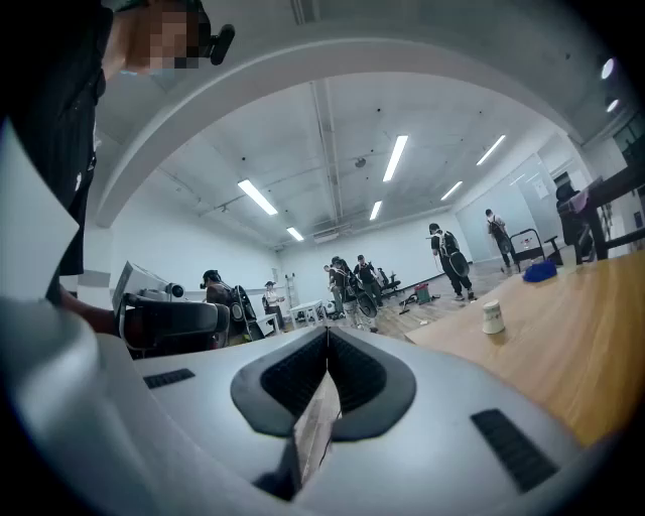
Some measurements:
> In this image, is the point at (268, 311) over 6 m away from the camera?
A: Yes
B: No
B
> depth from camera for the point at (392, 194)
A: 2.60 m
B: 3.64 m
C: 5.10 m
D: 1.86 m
C
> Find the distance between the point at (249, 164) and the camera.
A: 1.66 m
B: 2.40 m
B
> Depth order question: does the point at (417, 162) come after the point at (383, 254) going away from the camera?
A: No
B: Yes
A
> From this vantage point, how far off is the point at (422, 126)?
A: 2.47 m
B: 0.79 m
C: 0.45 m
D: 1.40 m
A
